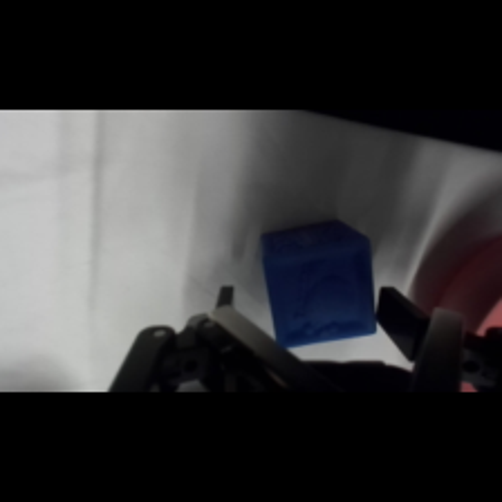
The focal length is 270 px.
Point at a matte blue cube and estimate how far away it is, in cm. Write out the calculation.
Position in the image: (319, 279)
Opposite edges: (312, 227), (331, 340)
Size in pixels = sqrt((331 - 312)**2 + (340 - 227)**2) = 115 px
True size ~ 6.7 cm
Depth = focal length * true size / size in pixels = 270 * 6.7 / 115 = 15.7 cm
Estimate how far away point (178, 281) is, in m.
0.20
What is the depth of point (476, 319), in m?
0.14
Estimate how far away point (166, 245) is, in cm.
18.9
